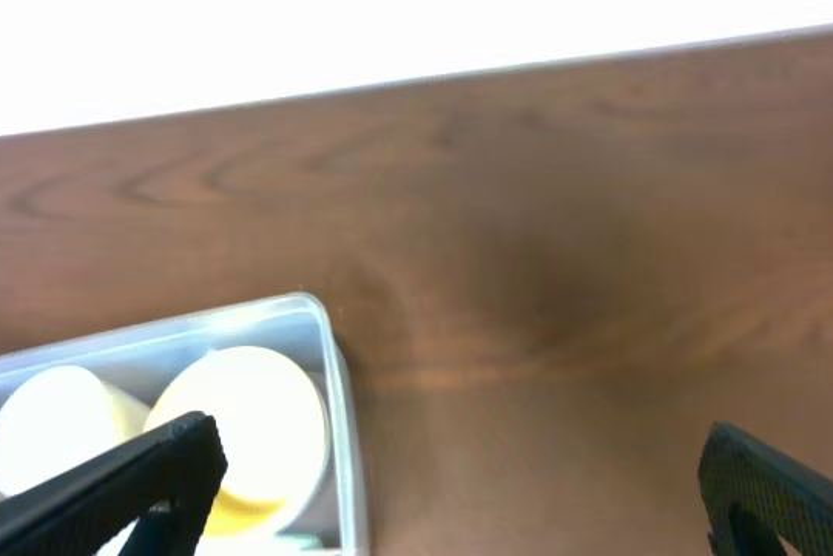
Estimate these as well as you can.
Tool tip moves 500 millimetres along its heading. Still short of the container at pixel [138, 355] afterwards? (Y/N) N
Does the container at pixel [138, 355] appear on the right-hand side relative to the gripper? (Y/N) N
